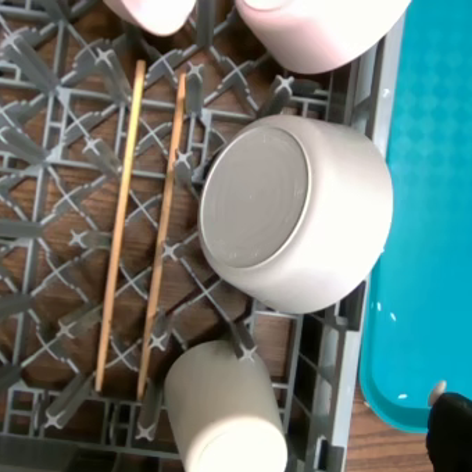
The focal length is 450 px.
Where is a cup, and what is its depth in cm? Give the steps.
Pixel: (228, 415)
Opposite edges: (174, 436), (277, 409)
Apparent size = sqrt((277 - 174)^2 + (436 - 409)^2) = 106 px
Actual size ≈ 6.2 cm
Distance from the camera = focal length * actual size / apparent size = 450 * 6.2 / 106 = 26.3 cm
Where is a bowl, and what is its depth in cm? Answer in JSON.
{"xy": [290, 208], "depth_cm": 22.4}
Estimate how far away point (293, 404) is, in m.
0.339
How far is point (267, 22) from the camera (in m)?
0.259
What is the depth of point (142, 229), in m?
0.339
